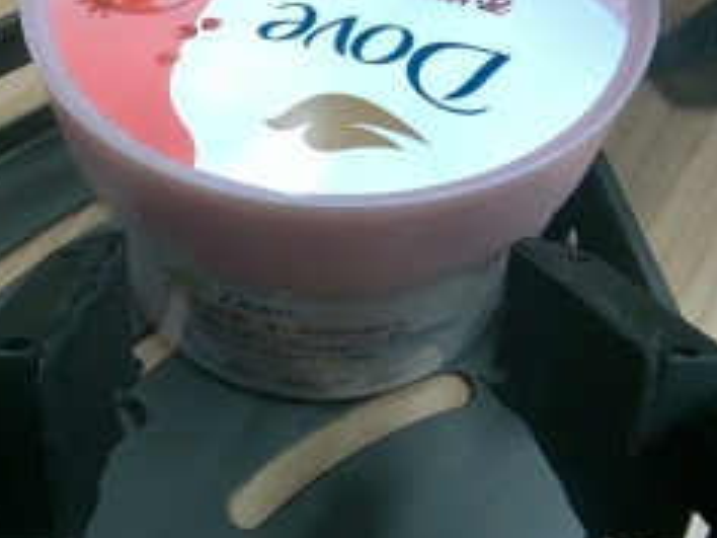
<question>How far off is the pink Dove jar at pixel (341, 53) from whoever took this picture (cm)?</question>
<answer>about 7.9 centimeters</answer>
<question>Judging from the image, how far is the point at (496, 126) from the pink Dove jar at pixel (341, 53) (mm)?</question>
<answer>about 20 millimeters</answer>
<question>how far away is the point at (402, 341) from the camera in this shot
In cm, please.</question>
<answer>about 10.2 centimeters</answer>
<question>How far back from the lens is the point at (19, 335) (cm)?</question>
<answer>about 6.6 centimeters</answer>
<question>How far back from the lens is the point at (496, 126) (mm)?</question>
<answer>about 77 millimeters</answer>
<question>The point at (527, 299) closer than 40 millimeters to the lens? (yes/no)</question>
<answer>no</answer>
